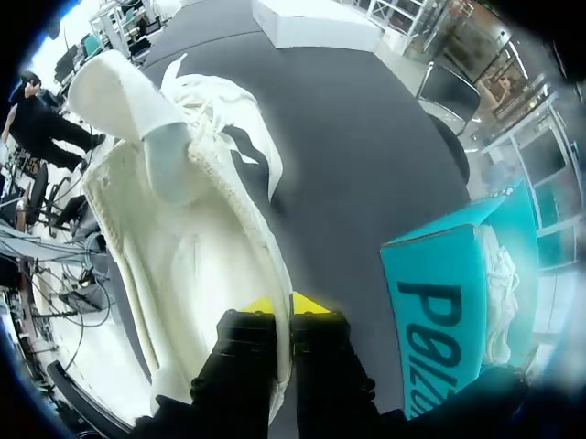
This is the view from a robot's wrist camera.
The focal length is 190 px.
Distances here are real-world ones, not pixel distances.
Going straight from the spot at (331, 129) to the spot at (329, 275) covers 22.3 centimetres.
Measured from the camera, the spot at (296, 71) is 31.3 centimetres away.
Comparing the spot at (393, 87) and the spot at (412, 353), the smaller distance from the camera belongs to the spot at (412, 353).
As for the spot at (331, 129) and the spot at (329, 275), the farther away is the spot at (331, 129).
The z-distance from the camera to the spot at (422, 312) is 15.9 centimetres.
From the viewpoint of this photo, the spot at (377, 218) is 25.2 centimetres away.
